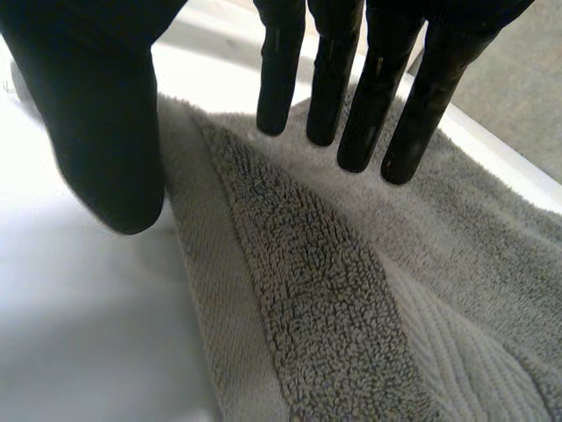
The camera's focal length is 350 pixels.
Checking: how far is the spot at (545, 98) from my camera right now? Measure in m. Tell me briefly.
In camera coordinates, the spot at (545, 98) has a depth of 0.607 m.
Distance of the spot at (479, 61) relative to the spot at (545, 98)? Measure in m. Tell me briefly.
Going straight from the spot at (545, 98) to the spot at (479, 61) covers 0.155 m.
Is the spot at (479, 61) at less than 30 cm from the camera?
no
